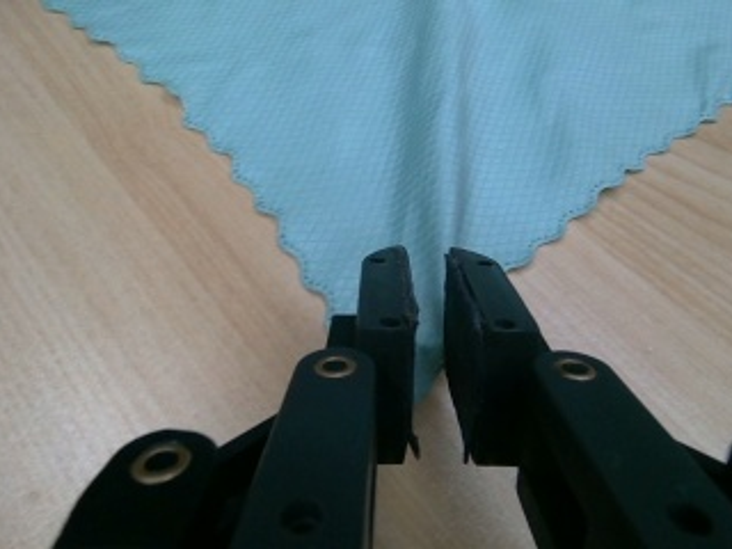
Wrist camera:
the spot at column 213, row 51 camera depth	17.5 centimeters.
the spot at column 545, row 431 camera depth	6.5 centimeters.
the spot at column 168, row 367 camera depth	12.0 centimeters.
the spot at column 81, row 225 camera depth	14.0 centimeters.
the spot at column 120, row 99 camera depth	16.4 centimeters.
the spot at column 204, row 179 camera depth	14.8 centimeters.
